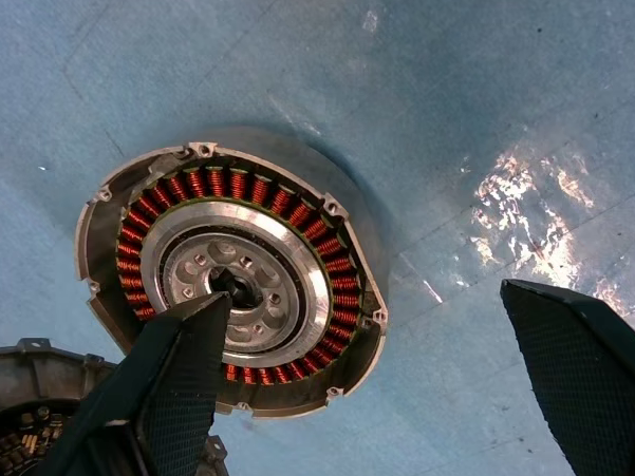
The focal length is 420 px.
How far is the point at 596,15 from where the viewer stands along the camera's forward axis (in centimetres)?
9.5

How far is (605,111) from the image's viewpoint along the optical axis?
0.345 ft

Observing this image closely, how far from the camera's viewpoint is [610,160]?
0.113m

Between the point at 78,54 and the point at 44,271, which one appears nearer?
the point at 78,54

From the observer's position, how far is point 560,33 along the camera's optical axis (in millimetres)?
99

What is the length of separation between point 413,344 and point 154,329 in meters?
0.109

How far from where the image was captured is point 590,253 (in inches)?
4.99

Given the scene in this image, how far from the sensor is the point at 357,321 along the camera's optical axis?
132mm

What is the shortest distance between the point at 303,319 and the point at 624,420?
0.288ft

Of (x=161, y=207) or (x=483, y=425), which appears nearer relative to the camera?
(x=161, y=207)

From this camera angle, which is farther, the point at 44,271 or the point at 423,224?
the point at 44,271

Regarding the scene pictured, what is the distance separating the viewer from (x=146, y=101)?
0.141 meters

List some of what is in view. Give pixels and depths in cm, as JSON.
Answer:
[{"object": "motor housing", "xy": [236, 278], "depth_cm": 13.0}]

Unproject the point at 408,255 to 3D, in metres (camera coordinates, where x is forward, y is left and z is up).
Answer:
(0.145, -0.032, -0.006)

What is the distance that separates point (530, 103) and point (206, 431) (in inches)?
4.43

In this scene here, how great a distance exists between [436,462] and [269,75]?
17.2cm

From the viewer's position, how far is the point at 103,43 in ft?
0.440

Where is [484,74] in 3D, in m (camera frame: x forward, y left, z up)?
(0.108, -0.044, 0.043)
